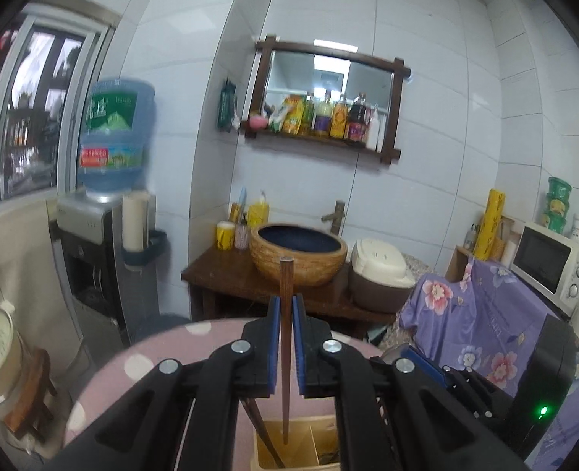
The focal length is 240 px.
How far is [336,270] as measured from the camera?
33.23 inches

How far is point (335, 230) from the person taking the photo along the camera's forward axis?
3.561 feet

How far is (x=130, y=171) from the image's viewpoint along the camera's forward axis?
25.06 inches

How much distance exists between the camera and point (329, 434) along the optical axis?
231 millimetres

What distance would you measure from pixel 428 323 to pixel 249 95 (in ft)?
4.19

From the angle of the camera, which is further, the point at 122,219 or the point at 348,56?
the point at 348,56

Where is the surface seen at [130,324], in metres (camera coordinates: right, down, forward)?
(-0.621, 0.342, 0.710)

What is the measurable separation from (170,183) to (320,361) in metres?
0.86

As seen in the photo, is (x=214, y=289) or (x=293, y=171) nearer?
(x=214, y=289)

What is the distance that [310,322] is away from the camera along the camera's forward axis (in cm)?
9.7

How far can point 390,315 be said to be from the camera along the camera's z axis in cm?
74.1

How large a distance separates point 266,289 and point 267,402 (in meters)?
0.45

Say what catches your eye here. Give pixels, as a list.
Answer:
- cream caddy (297, 464)
- dark wooden chopstick (285, 351)

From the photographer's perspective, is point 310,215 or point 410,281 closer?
point 410,281

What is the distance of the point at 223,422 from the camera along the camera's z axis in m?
0.04

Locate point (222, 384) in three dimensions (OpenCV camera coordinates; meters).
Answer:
(-0.020, 0.045, 0.059)

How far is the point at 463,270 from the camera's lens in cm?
102.6

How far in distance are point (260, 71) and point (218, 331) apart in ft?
3.75
